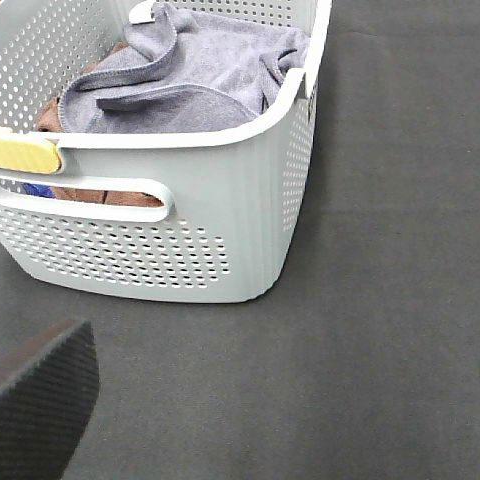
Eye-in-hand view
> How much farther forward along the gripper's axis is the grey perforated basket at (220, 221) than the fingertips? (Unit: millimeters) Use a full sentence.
Counting only the direction the gripper points, the grey perforated basket at (220, 221) is ahead of the jaw tips by 196 millimeters.
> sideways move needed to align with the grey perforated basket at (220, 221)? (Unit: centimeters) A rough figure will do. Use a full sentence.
Measured left/right from the fingertips, the grey perforated basket at (220, 221) sits 4 centimeters left.
